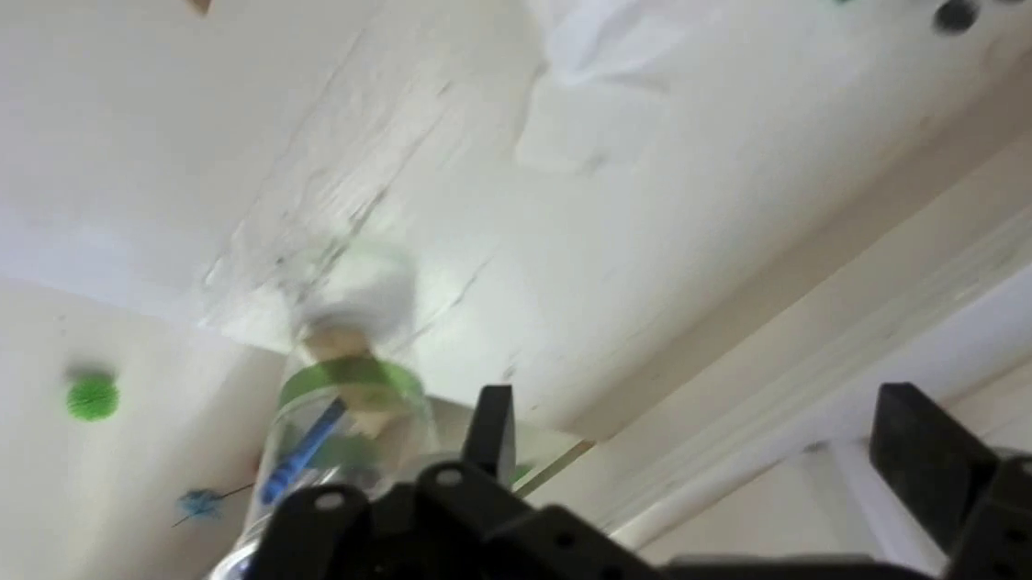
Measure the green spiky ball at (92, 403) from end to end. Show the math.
Real size: about 4.0 cm
Opposite edges: (92, 375), (92, 421)
Size in pixels = 421 - 375 = 46 px
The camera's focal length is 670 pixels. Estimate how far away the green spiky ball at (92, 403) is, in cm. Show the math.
Distance from the camera = focal length * real size / size in pixels = 670 * 4.0 / 46 = 58.3 cm
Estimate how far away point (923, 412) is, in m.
0.140
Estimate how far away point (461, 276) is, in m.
0.304
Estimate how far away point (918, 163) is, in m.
0.314
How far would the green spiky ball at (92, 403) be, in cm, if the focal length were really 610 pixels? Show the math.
Distance from the camera = focal length * real size / size in pixels = 610 * 4.0 / 46 = 53.0 cm
